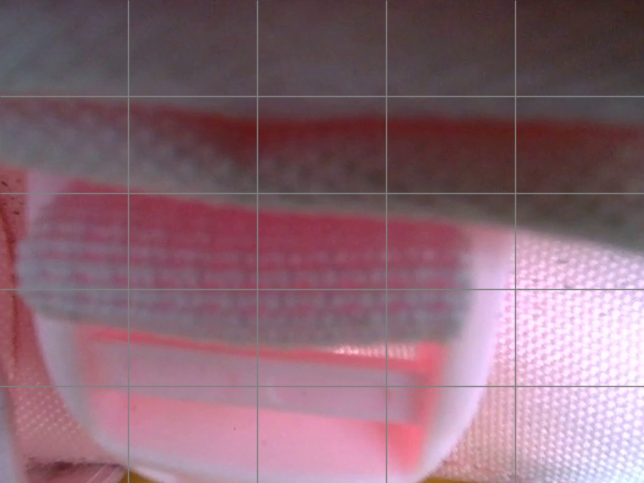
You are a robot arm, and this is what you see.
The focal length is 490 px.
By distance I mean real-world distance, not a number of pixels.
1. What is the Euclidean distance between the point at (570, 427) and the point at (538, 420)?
4 mm.
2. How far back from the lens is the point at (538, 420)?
61 mm.
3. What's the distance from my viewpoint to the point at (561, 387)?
60 mm.
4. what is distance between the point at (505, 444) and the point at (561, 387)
10 mm.
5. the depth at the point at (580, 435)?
62 mm.
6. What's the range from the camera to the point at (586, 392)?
60 mm.
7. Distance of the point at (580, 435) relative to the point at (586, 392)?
6 mm.
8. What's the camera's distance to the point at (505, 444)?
63 mm.
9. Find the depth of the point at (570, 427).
61 mm.
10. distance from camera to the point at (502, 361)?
59 mm.
